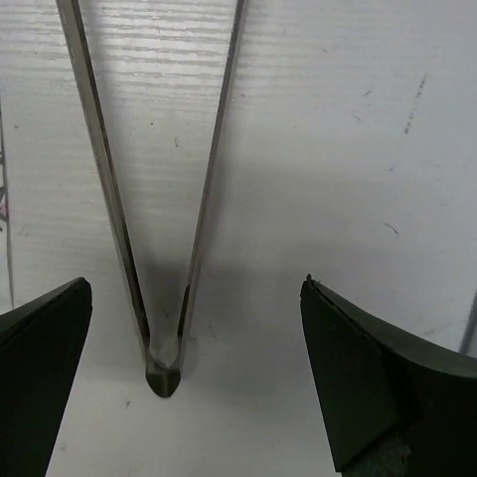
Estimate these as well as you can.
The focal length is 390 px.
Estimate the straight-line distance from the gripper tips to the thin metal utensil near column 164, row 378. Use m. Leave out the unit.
0.083
